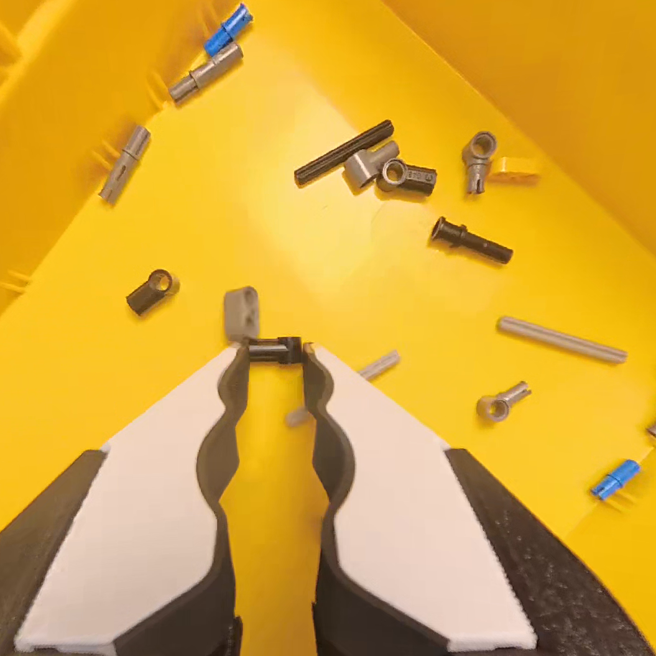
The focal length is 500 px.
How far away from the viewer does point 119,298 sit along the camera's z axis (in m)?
0.153

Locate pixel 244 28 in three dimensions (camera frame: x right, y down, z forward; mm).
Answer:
(-26, -84, 157)

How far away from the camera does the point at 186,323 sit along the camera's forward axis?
154 millimetres

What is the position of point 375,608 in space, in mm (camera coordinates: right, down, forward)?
(6, 38, 63)

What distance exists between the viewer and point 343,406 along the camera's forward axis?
10.7 cm

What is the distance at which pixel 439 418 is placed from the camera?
158mm

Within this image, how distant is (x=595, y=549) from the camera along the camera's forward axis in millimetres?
149

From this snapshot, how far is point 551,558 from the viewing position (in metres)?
0.073

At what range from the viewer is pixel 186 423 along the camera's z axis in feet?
0.317

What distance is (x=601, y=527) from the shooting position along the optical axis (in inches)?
6.05

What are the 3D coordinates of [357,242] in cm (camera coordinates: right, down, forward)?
(0.7, -2.4, 15.8)

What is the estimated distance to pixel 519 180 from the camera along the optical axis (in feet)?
0.527

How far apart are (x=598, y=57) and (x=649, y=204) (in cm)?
4.4

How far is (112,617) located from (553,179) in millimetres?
160
